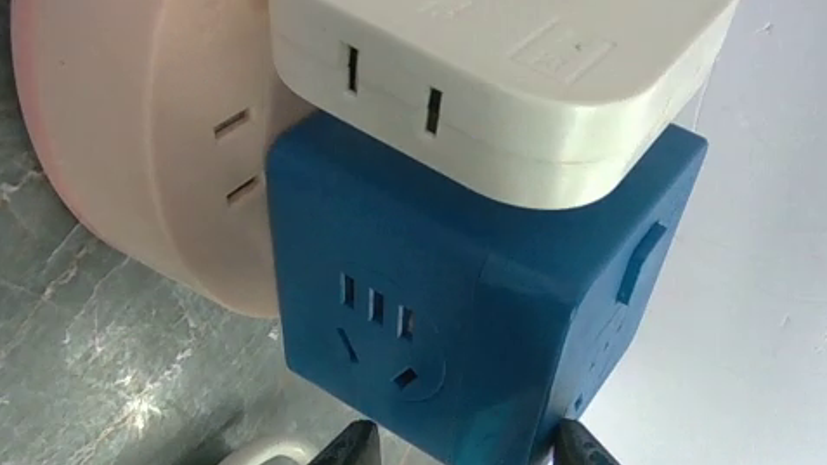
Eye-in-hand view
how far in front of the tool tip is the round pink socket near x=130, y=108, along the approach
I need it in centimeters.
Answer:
0.8 centimeters
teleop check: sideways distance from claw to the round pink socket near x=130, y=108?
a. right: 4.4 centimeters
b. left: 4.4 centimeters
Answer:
b. left: 4.4 centimeters
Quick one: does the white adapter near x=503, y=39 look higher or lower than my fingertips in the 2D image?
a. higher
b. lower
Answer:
a. higher
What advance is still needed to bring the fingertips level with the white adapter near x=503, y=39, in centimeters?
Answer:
0.6 centimeters
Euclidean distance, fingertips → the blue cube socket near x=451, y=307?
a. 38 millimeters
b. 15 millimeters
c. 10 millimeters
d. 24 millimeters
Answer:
a. 38 millimeters
